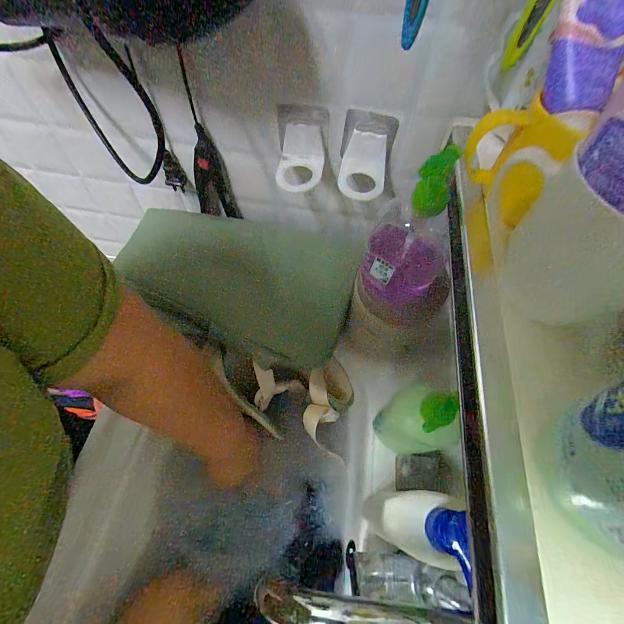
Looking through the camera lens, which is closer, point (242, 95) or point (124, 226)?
point (242, 95)

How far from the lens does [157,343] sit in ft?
1.370

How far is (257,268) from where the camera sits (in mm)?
439

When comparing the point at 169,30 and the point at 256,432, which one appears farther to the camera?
the point at 256,432

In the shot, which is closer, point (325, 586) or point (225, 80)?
point (225, 80)

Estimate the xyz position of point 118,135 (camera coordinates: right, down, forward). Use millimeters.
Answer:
(-248, -226, 413)

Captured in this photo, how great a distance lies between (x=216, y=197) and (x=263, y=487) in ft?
1.368

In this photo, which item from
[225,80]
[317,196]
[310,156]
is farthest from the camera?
[317,196]

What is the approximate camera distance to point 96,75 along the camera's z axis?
344mm

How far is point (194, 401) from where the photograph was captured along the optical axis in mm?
444

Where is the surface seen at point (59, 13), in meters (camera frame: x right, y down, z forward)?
(-0.233, -0.276, 0.298)

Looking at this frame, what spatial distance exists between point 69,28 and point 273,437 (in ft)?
1.671

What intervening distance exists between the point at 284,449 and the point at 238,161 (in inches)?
15.76

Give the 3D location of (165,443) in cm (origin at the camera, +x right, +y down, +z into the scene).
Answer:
(-19.5, 17.6, 43.0)

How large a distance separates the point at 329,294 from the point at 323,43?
268 mm

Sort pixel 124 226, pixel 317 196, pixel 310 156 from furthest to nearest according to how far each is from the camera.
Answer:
pixel 124 226, pixel 317 196, pixel 310 156

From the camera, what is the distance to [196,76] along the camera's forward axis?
337mm

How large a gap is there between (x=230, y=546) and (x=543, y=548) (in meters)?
0.376

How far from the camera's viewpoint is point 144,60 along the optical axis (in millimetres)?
311

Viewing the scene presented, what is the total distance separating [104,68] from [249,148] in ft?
0.523

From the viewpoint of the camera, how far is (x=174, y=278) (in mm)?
411

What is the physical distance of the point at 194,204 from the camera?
0.496m

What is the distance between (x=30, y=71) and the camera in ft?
1.192
